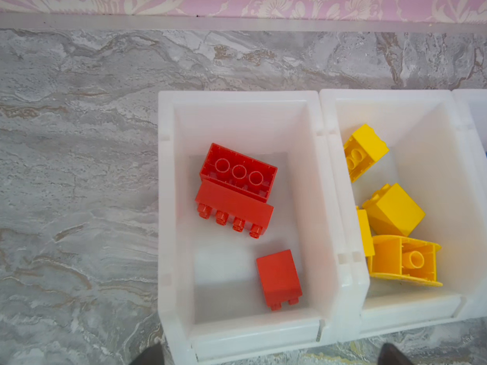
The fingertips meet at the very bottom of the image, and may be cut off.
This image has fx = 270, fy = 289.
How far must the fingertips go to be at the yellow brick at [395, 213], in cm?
18.9 cm
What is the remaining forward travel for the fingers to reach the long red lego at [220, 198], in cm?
14.0 cm
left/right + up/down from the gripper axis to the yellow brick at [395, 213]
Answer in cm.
11.5 cm right; 2.3 cm down
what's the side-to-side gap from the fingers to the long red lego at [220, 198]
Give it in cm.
4.0 cm left
